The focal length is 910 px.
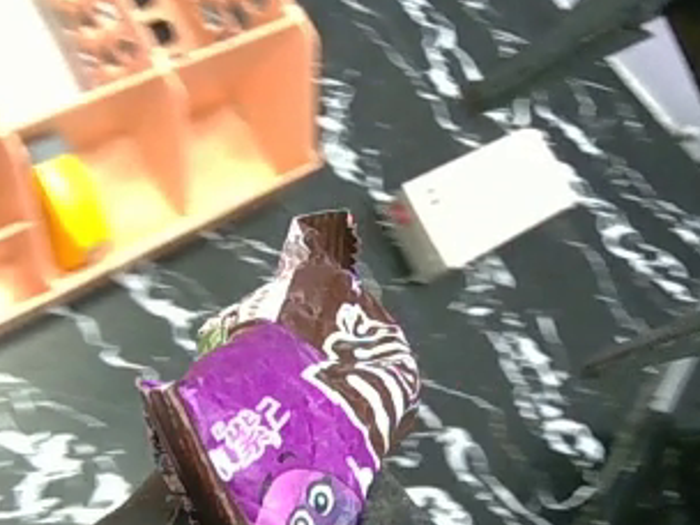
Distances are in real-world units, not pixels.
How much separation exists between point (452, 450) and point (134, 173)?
0.241 metres

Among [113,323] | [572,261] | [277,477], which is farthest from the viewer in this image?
[572,261]

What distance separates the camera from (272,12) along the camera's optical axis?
0.463m

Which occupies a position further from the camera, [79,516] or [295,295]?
[79,516]

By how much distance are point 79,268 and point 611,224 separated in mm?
393

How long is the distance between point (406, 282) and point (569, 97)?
218 millimetres

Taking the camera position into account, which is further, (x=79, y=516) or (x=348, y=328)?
(x=79, y=516)

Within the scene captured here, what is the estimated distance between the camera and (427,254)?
53.6 cm

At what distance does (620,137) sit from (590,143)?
3.4 cm

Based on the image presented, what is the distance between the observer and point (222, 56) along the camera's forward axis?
1.430 ft

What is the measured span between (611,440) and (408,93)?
0.262m

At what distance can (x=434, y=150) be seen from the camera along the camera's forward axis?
0.593 meters

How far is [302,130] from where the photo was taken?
0.487 meters

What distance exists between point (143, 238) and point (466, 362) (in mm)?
217

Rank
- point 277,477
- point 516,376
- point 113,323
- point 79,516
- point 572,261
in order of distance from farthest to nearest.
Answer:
point 572,261
point 516,376
point 113,323
point 79,516
point 277,477

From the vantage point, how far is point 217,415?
11.4 cm

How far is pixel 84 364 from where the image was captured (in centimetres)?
43.6

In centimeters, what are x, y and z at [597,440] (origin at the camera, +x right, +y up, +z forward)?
(16.1, -11.6, 58.9)

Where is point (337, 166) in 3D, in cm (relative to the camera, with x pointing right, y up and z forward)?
(-0.8, 5.6, 55.0)

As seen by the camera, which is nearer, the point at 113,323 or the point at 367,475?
the point at 367,475

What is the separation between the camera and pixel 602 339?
619mm

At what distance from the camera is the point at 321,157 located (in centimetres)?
54.7

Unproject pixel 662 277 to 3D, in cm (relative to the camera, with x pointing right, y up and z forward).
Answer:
(22.4, -1.2, 66.7)
